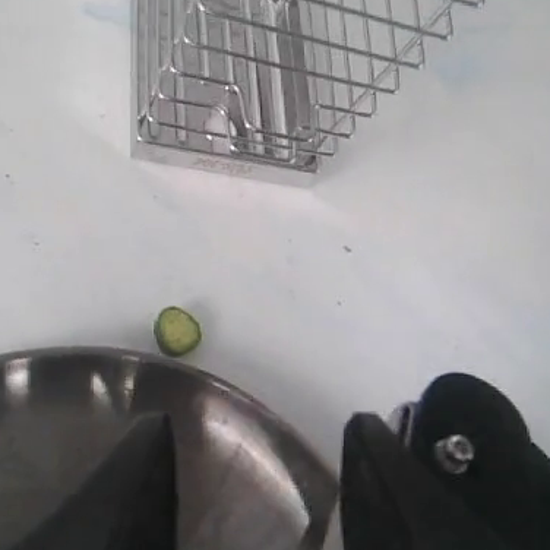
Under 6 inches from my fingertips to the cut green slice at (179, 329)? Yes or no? no
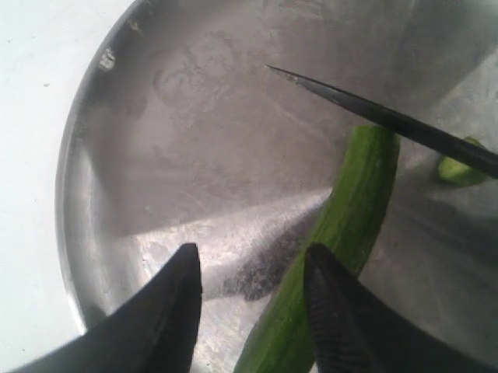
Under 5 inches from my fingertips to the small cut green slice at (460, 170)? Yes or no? yes
